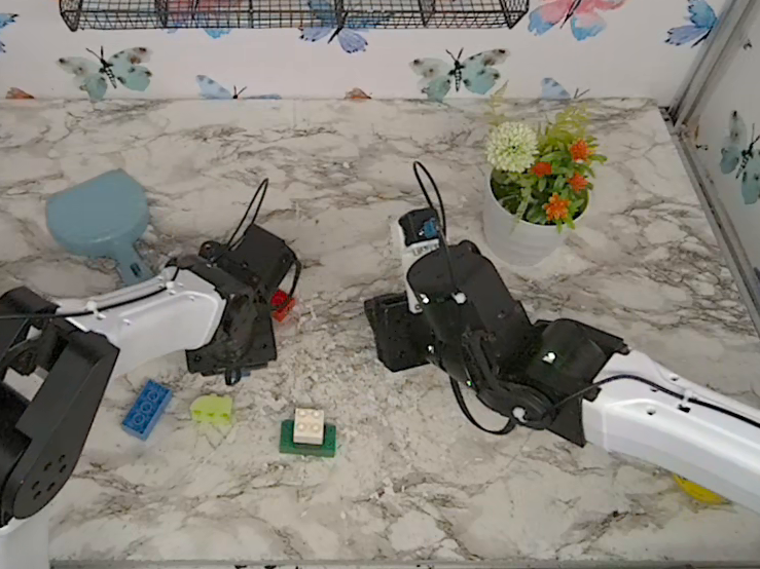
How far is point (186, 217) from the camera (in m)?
1.118
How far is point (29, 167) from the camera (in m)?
1.179
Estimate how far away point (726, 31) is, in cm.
112.0
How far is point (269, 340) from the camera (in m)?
0.877
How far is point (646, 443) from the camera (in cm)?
52.6
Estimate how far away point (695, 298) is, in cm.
102.5
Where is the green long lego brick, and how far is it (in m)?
(326, 448), 0.881 m
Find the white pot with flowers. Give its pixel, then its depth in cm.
(538, 187), 96.2 cm
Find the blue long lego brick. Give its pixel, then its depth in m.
(145, 411), 0.907 m
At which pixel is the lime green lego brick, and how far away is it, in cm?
(208, 408), 90.0 cm
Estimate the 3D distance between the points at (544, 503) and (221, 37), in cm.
76.2
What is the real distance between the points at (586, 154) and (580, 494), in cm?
38.8
